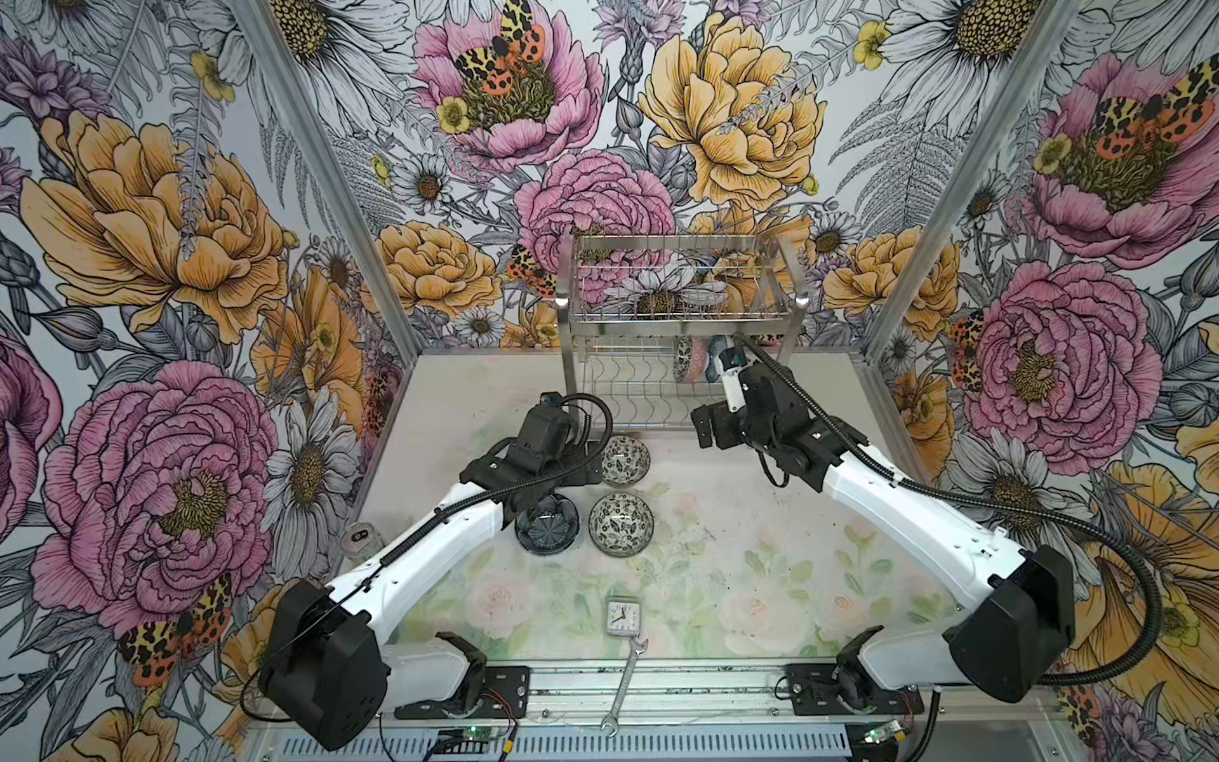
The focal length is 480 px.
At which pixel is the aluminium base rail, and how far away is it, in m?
(555, 714), 0.743 m
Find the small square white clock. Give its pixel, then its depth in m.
(624, 611), 0.814 m
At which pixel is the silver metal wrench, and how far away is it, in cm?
(635, 650), 79.0 cm
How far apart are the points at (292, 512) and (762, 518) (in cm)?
84.6
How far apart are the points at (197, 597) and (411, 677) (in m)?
0.34
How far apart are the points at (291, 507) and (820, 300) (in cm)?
117.5
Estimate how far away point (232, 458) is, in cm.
69.0
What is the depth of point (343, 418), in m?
0.96
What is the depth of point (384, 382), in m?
1.13
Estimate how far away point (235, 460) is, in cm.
69.6
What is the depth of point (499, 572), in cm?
86.7
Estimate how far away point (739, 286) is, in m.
1.13
